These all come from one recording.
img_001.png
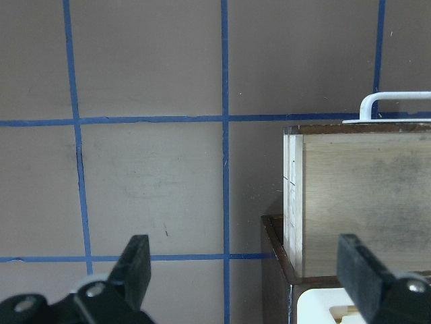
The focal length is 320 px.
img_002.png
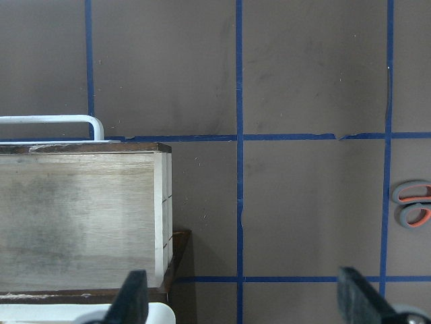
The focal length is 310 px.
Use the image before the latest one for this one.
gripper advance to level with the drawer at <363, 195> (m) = 0.233
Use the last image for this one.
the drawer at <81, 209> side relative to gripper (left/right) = left
